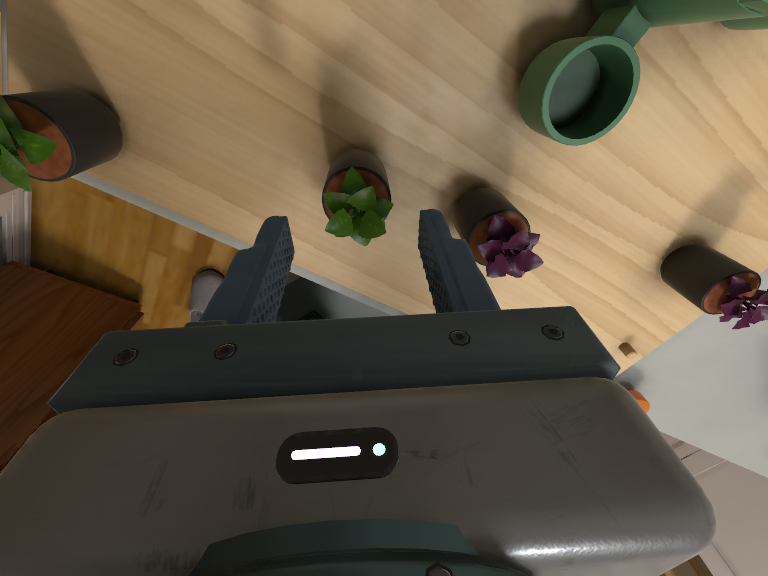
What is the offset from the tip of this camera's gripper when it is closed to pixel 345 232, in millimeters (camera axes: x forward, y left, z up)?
(13, 6, 2)

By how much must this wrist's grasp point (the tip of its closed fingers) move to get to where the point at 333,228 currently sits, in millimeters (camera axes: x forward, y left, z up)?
(11, 12, 3)

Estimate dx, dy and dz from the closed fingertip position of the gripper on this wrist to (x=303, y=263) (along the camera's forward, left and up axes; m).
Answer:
(0.101, 0.049, -0.008)

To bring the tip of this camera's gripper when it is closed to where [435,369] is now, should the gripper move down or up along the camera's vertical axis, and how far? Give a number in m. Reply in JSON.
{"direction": "down", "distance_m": 0.043}

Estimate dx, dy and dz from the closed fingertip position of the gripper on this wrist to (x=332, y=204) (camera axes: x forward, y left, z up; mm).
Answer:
(11, 13, 16)

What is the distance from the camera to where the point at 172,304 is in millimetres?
1234

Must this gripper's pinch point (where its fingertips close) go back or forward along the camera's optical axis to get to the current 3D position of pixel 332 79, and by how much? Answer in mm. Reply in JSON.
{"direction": "forward", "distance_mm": 33}

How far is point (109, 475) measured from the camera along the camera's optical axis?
5.1 centimetres

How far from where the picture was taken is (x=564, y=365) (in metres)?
0.067

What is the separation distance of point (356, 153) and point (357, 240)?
0.193 ft

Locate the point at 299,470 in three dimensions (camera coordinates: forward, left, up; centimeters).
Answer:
(5.0, 1.3, -2.7)

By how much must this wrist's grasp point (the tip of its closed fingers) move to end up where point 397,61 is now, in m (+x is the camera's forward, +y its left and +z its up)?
(0.030, -0.021, 0.102)

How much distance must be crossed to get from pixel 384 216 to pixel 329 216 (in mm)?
35

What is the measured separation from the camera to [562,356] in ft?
0.224

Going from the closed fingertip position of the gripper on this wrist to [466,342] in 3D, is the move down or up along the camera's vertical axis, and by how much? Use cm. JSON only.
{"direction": "down", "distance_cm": 3.9}

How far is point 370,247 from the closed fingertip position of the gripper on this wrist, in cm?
9.7

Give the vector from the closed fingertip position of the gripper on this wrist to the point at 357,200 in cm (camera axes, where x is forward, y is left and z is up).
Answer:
(0.6, 0.0, 1.7)

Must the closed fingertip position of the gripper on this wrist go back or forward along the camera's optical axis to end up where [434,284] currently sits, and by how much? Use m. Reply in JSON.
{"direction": "back", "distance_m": 0.036}

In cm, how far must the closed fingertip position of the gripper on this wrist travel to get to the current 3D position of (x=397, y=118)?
9.3
